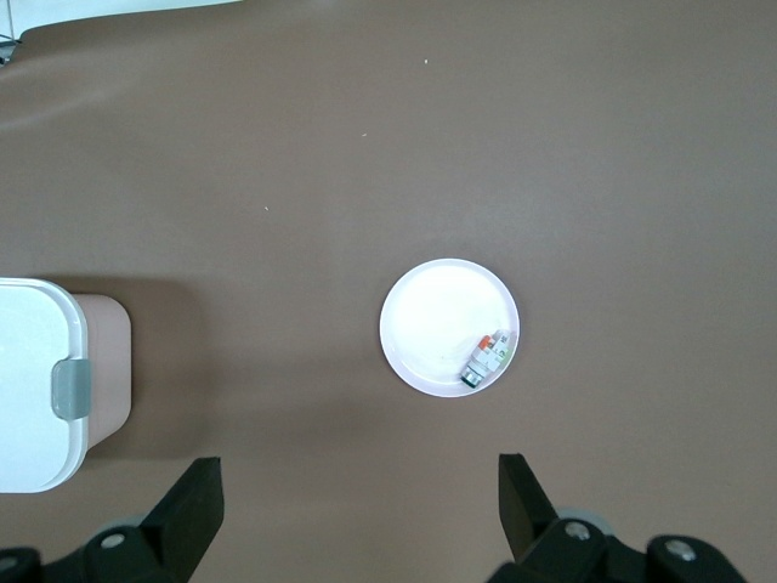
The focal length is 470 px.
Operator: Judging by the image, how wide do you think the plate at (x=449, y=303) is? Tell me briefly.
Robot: roughly 18.4 centimeters
